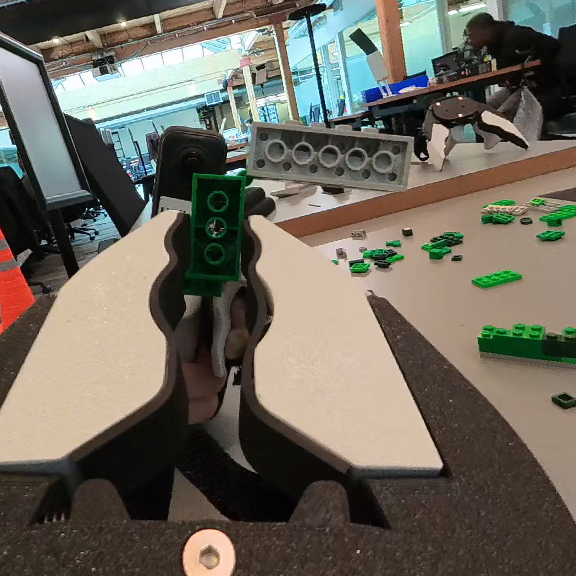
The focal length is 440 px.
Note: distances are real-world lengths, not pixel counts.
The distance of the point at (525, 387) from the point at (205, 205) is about 215 millimetres.
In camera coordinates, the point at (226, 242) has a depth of 135 millimetres.
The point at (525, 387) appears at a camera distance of 269 millimetres.
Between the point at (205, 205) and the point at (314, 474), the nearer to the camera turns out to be the point at (314, 474).
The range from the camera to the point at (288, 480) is 75 millimetres.
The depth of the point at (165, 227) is 112 millimetres.
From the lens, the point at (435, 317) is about 360 millimetres away.
